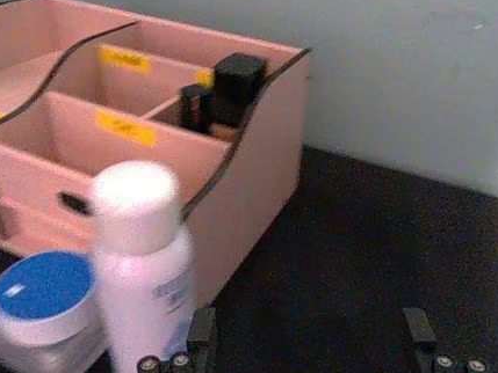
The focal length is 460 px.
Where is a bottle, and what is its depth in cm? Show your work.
Pixel: (142, 256)
Endpoints: (95, 290), (192, 285)
Size in pixels = sqrt((192 - 95)^2 + (290 - 285)^2) = 97 px
True size ≈ 4.2 cm
Distance = focal length * true size / size in pixels = 460 * 4.2 / 97 = 19.9 cm
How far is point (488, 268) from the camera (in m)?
0.368
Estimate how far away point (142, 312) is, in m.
0.200
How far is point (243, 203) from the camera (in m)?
0.321
